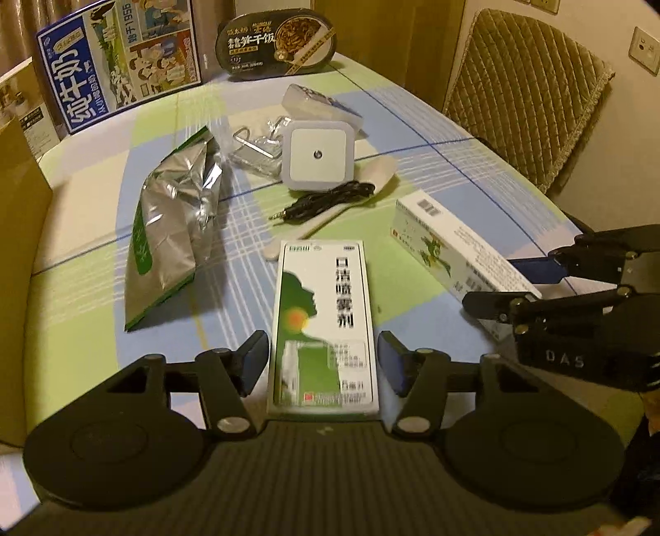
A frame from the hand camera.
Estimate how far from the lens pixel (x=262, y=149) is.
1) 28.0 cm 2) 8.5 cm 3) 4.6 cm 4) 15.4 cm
1)
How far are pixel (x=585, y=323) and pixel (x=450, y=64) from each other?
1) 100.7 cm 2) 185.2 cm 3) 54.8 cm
1)
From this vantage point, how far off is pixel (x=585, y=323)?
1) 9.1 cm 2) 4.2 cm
1)
